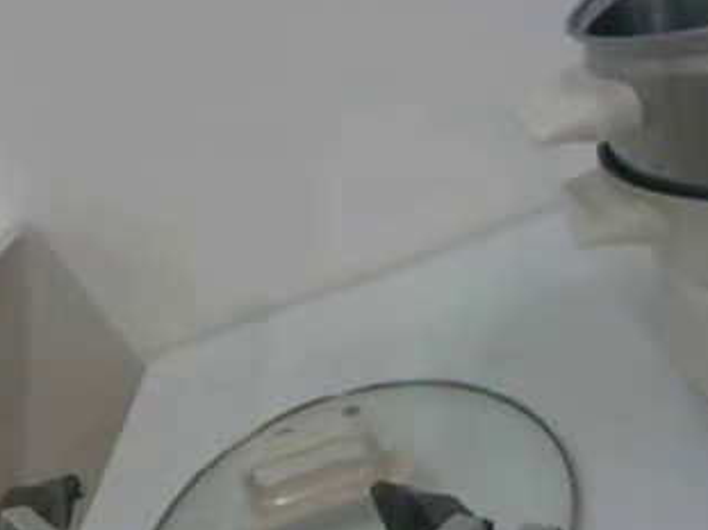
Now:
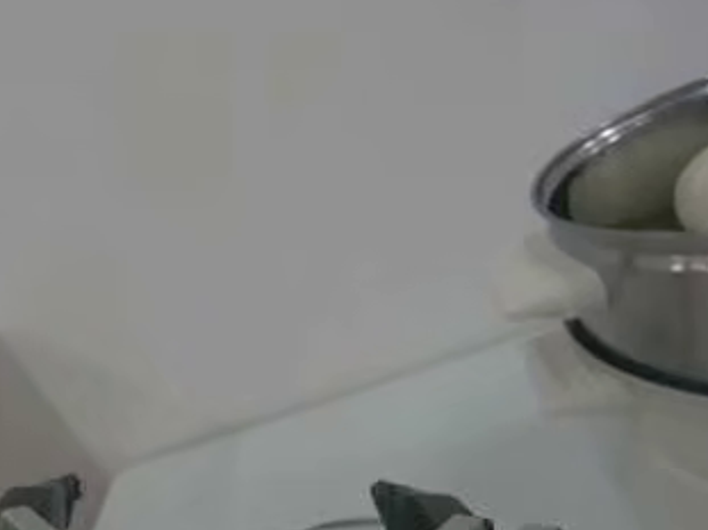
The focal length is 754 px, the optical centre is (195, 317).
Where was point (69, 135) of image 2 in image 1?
[92, 13]
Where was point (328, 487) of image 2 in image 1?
[366, 358]
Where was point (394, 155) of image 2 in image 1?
[427, 19]
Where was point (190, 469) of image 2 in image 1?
[223, 349]
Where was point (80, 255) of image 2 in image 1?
[109, 139]
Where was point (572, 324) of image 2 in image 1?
[606, 153]
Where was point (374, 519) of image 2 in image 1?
[405, 381]
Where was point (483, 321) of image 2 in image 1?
[518, 192]
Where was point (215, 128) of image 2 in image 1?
out of view
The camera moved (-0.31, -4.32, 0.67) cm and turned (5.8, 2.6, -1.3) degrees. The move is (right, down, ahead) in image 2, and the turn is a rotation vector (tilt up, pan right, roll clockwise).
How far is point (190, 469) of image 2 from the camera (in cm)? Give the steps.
Same point in image 1: (223, 349)
Lens distortion: small
Without the rotation = (223, 349) rotated by (-5.8, -2.6, 1.3) degrees = (187, 426)
Disparity in y = 426 − 469 = -43 px
Pixels from centre = 426 − 317 = 109 px
Depth = (focal length × move down − pixels from centre × move ahead) ÷ disparity = (754 × (-4.32) − 109 × 0.67) ÷ (-43) = (-3257.28 − 73.03) ÷ (-43) = -3330.31 ÷ (-43) = 77.4 cm
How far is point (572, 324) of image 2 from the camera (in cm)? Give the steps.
Same point in image 1: (606, 153)
Lens distortion: small
Without the rotation = (606, 153) rotated by (-5.8, -2.6, 1.3) degrees = (559, 243)
Disparity in y = 243 − 324 = -81 px
Pixels from centre = 243 − 317 = -74 px
Depth = (focal length × move down − pixels from centre × move ahead) ÷ disparity = (754 × (-4.32) − (-74) × 0.67) ÷ (-81) = (-3257.28 − (-49.58)) ÷ (-81) = -3207.7 ÷ (-81) = 39.6 cm
